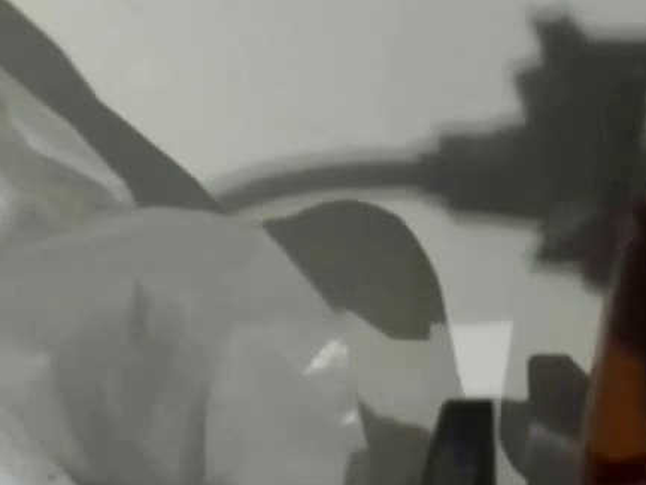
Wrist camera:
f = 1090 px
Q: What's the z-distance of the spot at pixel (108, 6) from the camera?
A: 0.201 m
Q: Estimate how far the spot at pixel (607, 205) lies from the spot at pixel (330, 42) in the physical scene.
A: 0.055 m
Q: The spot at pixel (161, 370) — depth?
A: 0.175 m
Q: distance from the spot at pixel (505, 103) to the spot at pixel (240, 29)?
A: 0.046 m
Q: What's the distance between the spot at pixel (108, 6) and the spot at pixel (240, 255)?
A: 0.054 m
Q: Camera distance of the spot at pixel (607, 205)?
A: 0.189 m
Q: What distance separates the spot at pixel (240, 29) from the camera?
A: 0.196 m
